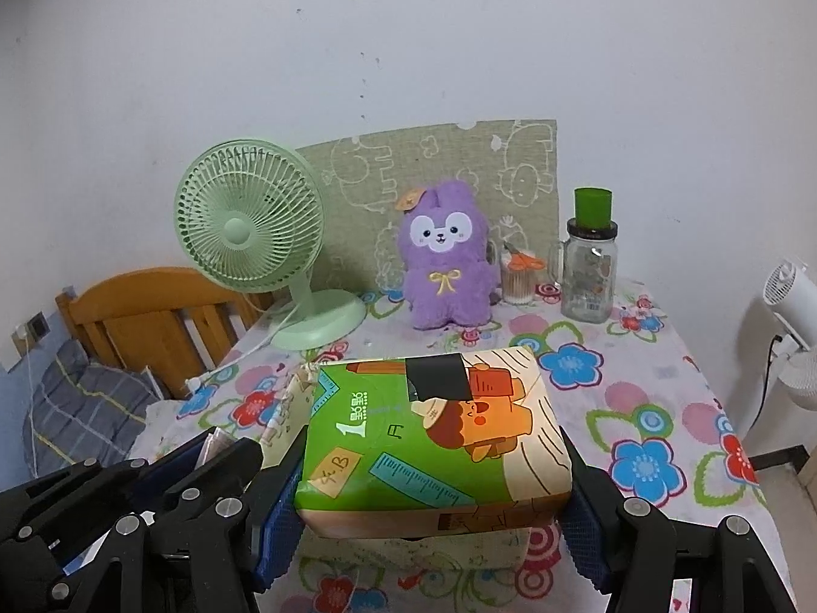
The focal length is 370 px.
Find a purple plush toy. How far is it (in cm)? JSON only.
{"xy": [450, 280], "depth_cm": 51.6}
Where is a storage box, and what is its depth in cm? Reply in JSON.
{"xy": [450, 441], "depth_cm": 9.2}
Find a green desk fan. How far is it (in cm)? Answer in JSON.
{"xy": [248, 212], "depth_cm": 39.3}
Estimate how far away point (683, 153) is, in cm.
46.8
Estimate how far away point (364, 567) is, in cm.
25.7
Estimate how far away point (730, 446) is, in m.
0.285
